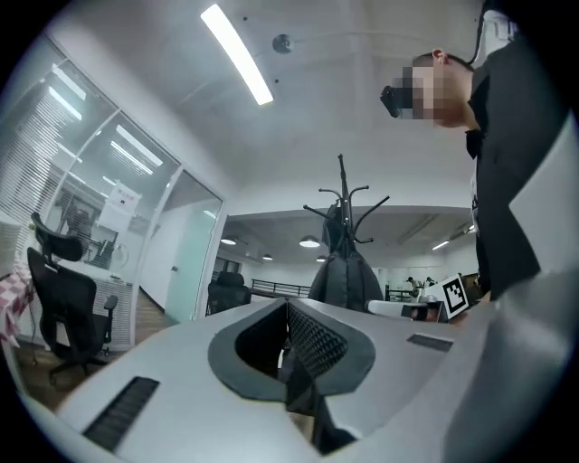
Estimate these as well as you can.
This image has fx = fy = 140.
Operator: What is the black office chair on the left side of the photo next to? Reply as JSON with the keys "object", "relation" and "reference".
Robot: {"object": "black office chair", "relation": "next to", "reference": "glass partition"}
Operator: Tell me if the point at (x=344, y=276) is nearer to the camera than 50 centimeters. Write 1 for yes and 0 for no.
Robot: 1
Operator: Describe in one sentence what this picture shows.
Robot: A wide-angle view of a bright office with pale desktops, a black coat stand, glass partitions, and a person in dark clothing with a blurred face standing on the right.
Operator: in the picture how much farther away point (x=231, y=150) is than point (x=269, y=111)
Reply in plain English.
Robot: Approximately 43 centimeters.
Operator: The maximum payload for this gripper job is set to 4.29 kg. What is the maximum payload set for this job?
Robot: 4.29 kg
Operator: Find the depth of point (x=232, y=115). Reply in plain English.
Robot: Its depth is about 178 centimeters.
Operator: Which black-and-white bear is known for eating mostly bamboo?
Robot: The giant panda
